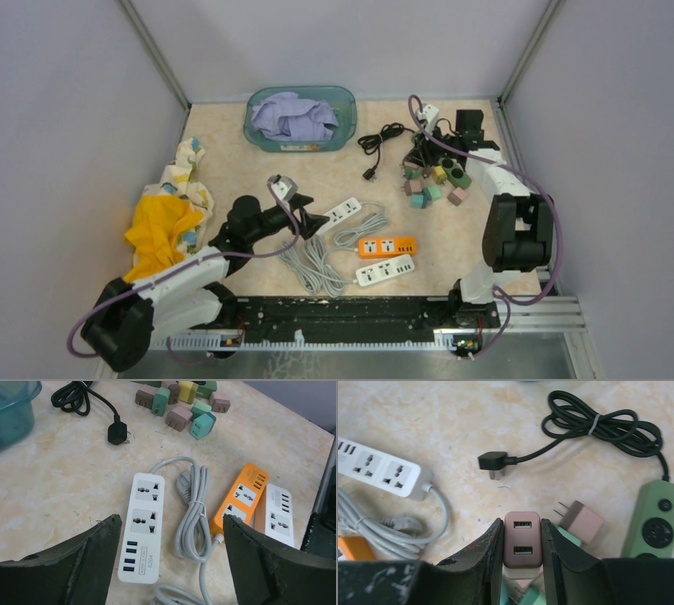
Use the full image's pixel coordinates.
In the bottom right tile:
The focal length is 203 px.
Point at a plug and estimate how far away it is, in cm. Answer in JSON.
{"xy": [522, 546], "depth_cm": 12.5}
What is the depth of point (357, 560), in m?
0.263
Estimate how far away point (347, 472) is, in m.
0.281
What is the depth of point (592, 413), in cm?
27.9
